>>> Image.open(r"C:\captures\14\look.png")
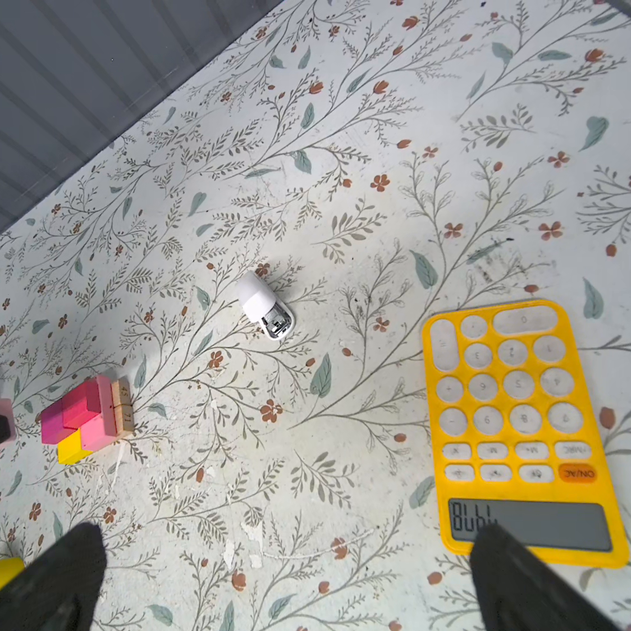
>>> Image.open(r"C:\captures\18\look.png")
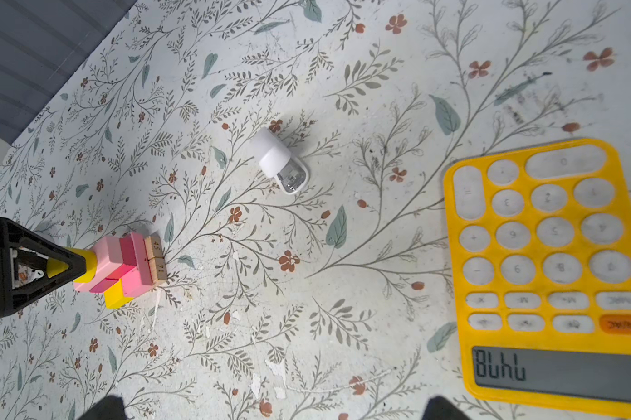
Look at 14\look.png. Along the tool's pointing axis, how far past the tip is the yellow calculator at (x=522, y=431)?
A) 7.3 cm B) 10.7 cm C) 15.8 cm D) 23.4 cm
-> B
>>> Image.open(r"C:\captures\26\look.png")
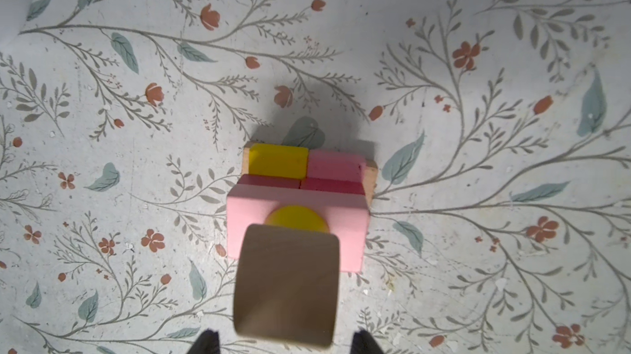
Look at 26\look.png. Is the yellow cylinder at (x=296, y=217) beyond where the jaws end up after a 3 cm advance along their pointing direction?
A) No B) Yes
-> B
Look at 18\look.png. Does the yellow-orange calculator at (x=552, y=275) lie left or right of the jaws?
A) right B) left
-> A
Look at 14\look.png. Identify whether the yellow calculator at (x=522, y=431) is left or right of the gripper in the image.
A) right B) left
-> A
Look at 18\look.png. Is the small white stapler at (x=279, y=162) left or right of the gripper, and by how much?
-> 0.6 cm to the right
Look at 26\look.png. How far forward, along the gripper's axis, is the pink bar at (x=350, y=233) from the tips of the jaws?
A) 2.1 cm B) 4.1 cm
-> B
